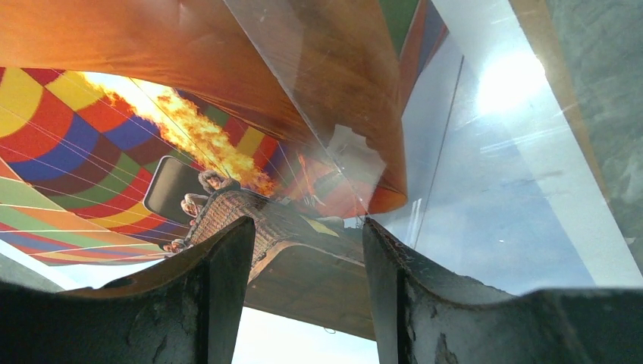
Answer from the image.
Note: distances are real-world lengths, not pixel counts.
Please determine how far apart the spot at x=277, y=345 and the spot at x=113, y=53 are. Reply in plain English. Best guess: 20.7 centimeters.
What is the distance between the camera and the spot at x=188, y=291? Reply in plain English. 7.6 centimeters, roughly.
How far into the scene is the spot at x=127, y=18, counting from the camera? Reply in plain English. The camera is 11.1 centimeters from the spot at x=127, y=18.
